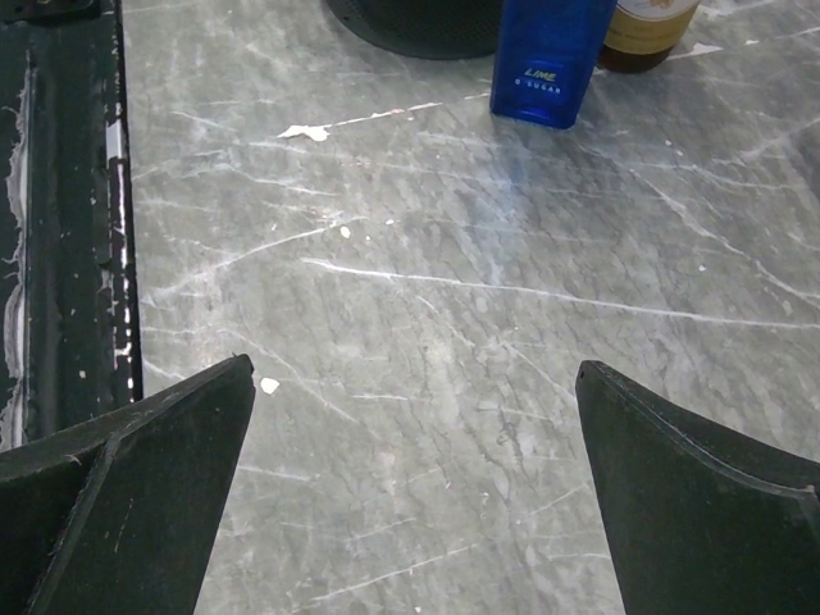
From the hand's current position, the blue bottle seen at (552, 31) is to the right.
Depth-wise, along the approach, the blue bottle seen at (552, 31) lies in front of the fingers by 23.7 cm.
